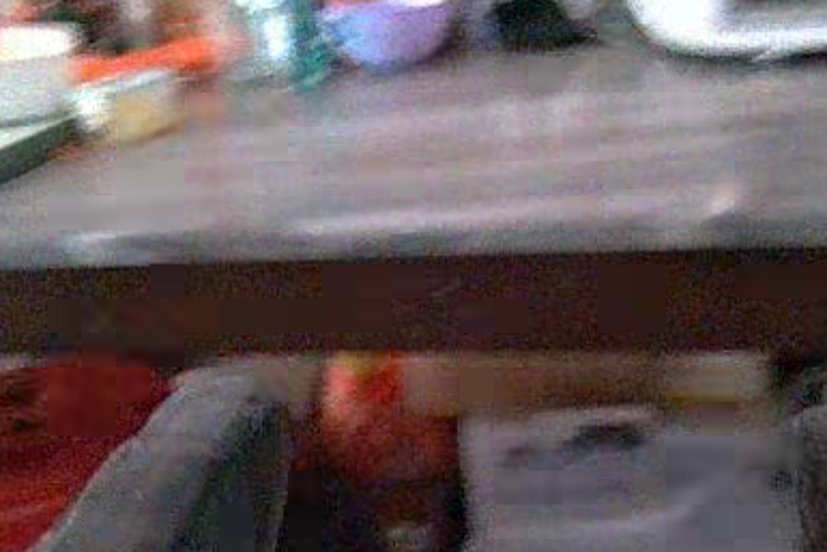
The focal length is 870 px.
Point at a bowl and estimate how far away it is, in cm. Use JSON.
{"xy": [396, 31], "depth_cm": 86.1}
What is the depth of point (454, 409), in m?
1.059
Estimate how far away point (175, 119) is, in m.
0.749
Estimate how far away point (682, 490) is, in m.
0.932
